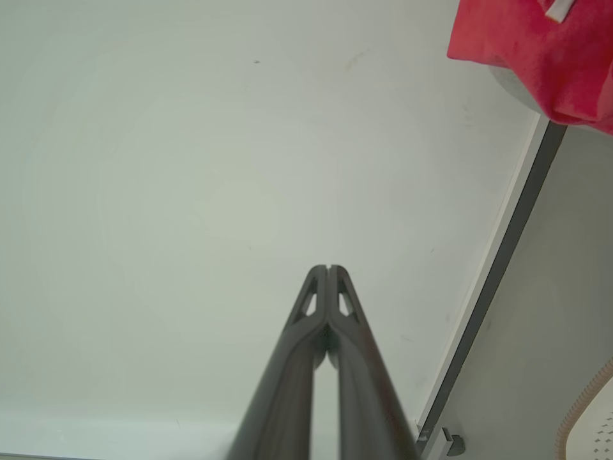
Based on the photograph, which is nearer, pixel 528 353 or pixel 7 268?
pixel 528 353

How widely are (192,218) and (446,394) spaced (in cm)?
88.9

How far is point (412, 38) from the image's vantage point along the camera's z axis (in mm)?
520

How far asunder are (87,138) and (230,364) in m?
0.630

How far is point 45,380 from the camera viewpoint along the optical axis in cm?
90.6

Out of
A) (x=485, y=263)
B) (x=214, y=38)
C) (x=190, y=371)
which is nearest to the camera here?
(x=214, y=38)

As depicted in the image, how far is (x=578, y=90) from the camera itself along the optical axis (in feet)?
0.556

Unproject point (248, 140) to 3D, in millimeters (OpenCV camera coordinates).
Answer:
(-106, -165, 601)

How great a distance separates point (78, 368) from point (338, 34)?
1051mm

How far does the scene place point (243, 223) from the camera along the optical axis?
676 mm

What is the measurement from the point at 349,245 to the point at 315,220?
9.7 centimetres

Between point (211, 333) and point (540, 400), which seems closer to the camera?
point (540, 400)

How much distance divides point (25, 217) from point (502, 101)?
96.4 centimetres

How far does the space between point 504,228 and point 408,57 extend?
0.406 metres

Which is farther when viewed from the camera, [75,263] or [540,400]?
[75,263]

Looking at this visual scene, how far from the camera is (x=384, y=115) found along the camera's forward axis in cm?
57.4

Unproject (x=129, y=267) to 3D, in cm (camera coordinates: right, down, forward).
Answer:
(-39.8, 8.5, 72.8)

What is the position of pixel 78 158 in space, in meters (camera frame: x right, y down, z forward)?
(-0.425, -0.134, 0.620)

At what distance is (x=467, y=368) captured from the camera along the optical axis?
32.55 inches

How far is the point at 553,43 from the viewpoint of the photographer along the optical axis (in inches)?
6.25

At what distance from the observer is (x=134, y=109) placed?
581 mm

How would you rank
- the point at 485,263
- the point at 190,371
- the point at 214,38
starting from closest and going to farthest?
the point at 214,38 < the point at 485,263 < the point at 190,371

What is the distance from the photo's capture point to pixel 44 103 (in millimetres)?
576
